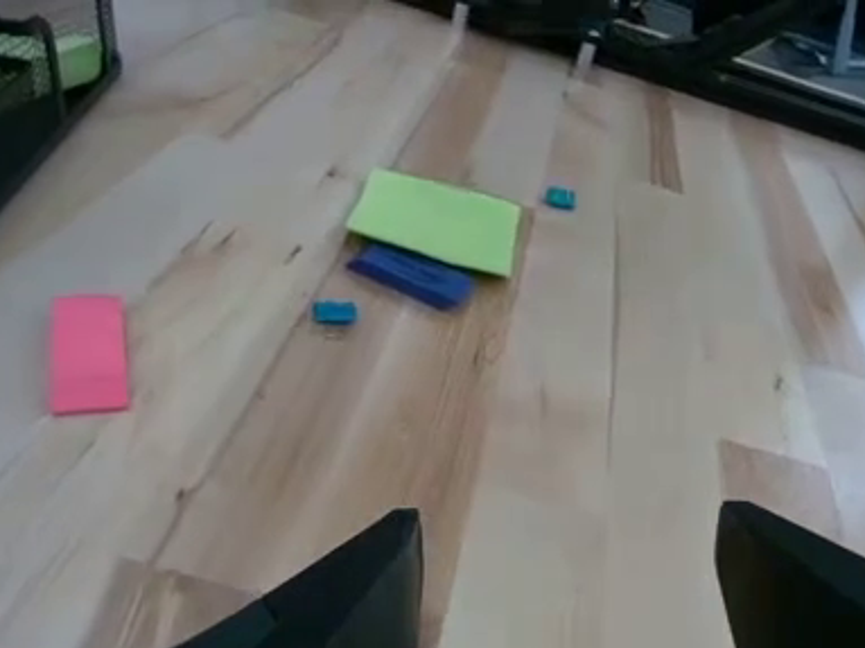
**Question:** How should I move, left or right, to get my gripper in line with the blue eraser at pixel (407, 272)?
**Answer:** Left.

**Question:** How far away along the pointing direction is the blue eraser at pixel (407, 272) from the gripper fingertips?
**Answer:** 8.1 inches.

